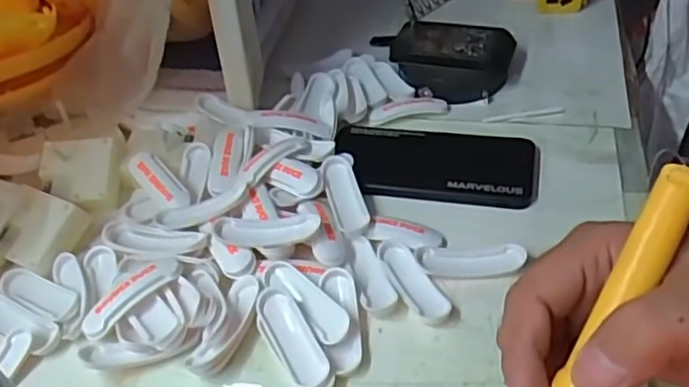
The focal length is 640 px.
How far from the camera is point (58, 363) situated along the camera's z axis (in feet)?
1.294

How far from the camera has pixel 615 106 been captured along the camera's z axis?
538 mm

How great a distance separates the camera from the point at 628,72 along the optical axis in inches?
22.94

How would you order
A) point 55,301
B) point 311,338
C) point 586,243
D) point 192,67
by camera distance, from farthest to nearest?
point 192,67, point 55,301, point 311,338, point 586,243

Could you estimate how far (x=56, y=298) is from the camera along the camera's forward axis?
427 millimetres

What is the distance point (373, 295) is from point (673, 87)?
0.451m

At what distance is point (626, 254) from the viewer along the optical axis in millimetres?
235

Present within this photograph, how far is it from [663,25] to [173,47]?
47.8 cm

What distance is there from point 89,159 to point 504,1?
1.529ft

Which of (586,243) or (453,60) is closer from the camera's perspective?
(586,243)

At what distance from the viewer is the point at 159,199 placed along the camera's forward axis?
473 millimetres

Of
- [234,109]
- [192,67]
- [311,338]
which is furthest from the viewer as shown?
[192,67]

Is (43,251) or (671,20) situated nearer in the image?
(43,251)

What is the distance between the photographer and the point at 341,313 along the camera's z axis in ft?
1.262

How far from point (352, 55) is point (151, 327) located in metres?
0.339

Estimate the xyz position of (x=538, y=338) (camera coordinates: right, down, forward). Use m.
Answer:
(0.071, 0.053, 0.234)

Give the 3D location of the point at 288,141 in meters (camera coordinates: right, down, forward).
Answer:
(-0.043, -0.041, 0.495)

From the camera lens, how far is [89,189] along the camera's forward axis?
485 mm

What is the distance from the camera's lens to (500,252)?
423 mm

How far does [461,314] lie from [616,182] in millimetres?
171

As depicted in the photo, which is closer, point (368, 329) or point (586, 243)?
point (586, 243)

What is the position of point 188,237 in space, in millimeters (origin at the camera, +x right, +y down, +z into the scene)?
(-109, 31, 446)
